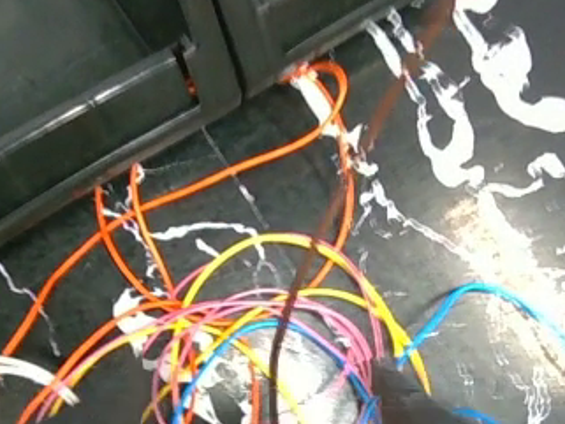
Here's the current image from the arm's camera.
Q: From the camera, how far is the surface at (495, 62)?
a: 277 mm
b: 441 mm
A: a
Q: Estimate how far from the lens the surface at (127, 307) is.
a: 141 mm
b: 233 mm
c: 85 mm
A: b
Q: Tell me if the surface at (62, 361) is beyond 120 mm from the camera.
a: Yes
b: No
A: a
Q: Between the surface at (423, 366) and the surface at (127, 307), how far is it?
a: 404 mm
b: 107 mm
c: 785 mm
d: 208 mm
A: b
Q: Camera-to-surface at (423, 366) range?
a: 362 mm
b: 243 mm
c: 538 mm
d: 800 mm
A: b
